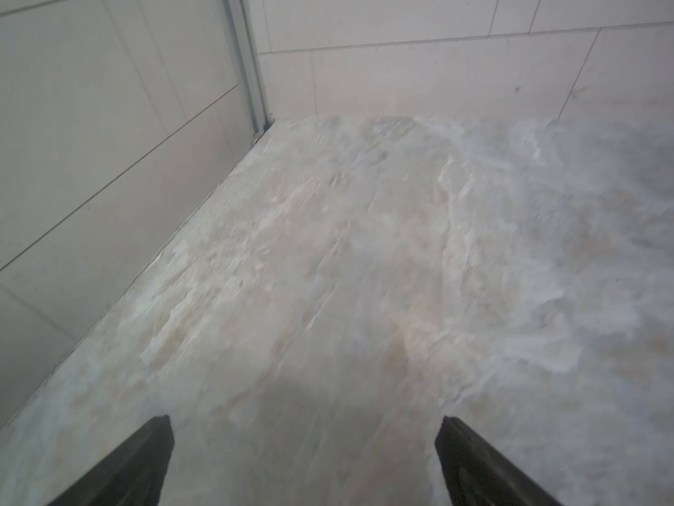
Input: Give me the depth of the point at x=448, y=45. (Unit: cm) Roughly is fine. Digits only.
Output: 36
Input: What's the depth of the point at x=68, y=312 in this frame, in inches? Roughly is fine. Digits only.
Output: 9
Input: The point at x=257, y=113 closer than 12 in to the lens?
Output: No
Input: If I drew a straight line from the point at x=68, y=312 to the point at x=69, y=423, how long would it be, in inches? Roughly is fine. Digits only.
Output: 5
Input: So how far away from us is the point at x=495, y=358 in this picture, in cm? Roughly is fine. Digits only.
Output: 18
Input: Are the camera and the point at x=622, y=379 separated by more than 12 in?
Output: No
